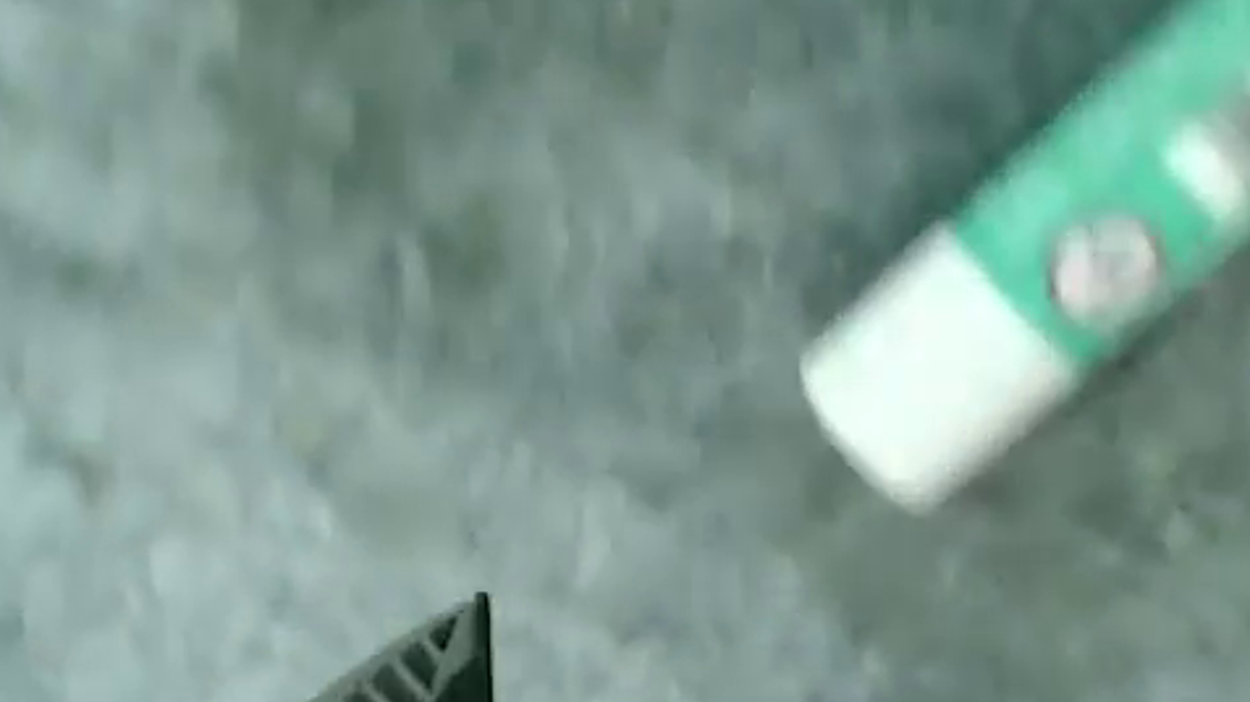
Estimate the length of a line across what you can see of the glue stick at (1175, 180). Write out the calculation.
Physical size ≈ 2.2 cm
Edges: (1088, 87), (1238, 247)
Size in the image = sqrt((1238 - 1088)^2 + (247 - 87)^2) = 219 px
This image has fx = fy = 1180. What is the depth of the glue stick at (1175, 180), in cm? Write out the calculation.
Distance = focal length * physical size / size in the image = 1180 * 2.2 / 219 = 11.9 cm
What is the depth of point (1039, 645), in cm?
17.2
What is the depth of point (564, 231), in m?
0.13
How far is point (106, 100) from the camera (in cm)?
11.6
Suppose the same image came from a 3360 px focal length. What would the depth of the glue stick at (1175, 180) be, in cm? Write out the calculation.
Distance = focal length * physical size / size in the image = 3360 * 2.2 / 219 = 33.8 cm
